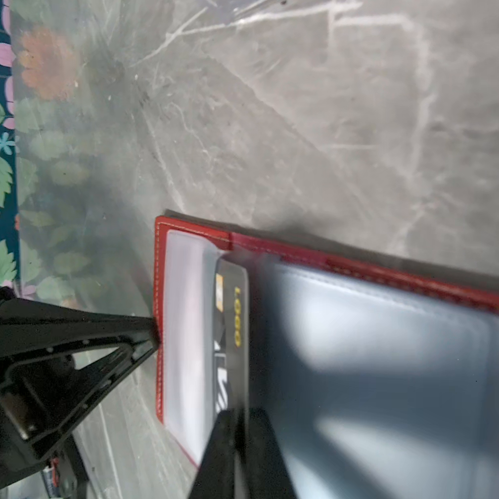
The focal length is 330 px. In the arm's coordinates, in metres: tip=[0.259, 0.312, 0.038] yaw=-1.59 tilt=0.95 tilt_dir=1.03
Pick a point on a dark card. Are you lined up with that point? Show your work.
Dark card: at (231, 319)
Spot straight below the gripper: (236, 426)
Error right in the picture ≈ -0.014 m
Error up in the picture ≈ 0.024 m
Picture right, in the arm's axes = (cos(yaw), sin(yaw)) = (cos(-1.59), sin(-1.59)) = (-0.019, -1.000)
Picture up, in the arm's axes = (-sin(yaw), cos(yaw)) = (1.000, -0.019)
Move = error right × picture right + error up × picture up = -0.014 × (-0.019, -1.000) + 0.024 × (1.000, -0.019) = (0.024, 0.014) m
Goal = tip + move = (0.259, 0.312) + (0.024, 0.014) = (0.283, 0.326) m
Length of the move = √(0.024² + 0.014²) = 0.028 m
Lined up (within 0.02 m)? 0.028 ≥ 0.02, so no
